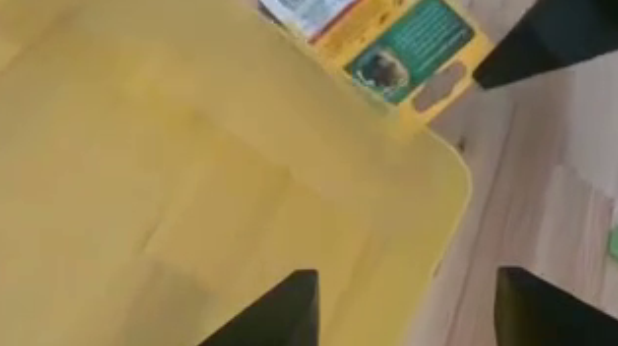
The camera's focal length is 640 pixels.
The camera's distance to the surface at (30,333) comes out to 23.8 cm.
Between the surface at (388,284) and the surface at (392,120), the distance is 7.9 cm.
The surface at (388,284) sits 29.7 cm from the camera.
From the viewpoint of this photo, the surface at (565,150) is 38.6 cm away.
